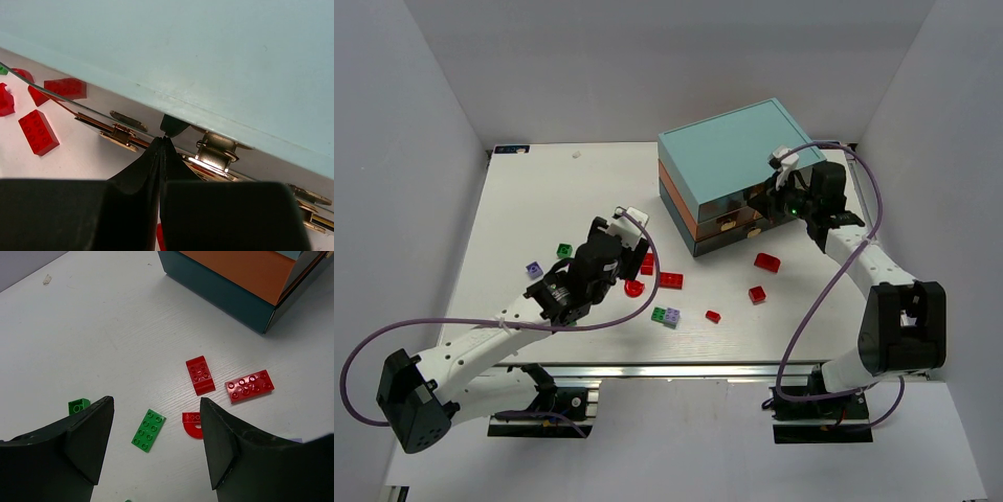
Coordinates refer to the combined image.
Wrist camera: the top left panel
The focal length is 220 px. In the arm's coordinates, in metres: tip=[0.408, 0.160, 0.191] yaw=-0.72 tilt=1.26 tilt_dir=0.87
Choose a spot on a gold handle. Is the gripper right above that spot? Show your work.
Gold handle: pixel (215, 151)
Spot straight below the gripper: (162, 142)
Error right in the image ~ 0.030 m
Error up in the image ~ -0.015 m
Image right, in the arm's axes = (cos(yaw), sin(yaw)) = (cos(-0.72), sin(-0.72)) = (0.752, -0.659)
Image up, in the arm's axes = (-sin(yaw), cos(yaw)) = (0.659, 0.752)
Move = error right * image right + error up * image up = 0.030 * (0.752, -0.659) + (-0.015) * (0.659, 0.752) = (0.013, -0.031) m
Goal = tip + move = (0.408, 0.160) + (0.013, -0.031) = (0.421, 0.129) m
Length of the move = sqrt(0.013**2 + (-0.031)**2) = 0.034 m
Lined up (within 0.02 m)? 0.034 >= 0.02, so no
